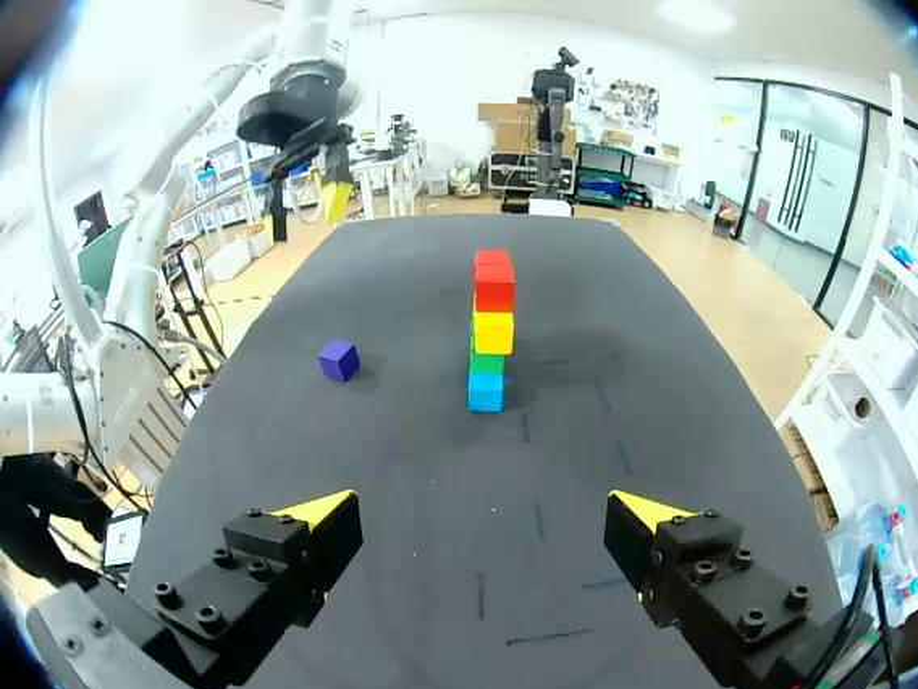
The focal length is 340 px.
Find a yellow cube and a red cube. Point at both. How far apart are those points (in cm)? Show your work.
Yellow cube: pixel (493, 327), depth ≈ 26.7 cm
Red cube: pixel (493, 278), depth ≈ 25.9 cm
Difference across the image ≈ 3.7 cm
Depth difference = 26.7 − 25.9 = 0.8 cm
Total distance = √(difference across the image² + depth difference²) = √(3.7² + 0.8²) = 3.8 cm
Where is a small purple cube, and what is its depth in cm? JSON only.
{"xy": [340, 356], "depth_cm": 32.0}
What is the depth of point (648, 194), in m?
3.868
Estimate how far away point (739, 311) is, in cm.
206.6
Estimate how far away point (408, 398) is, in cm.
32.3
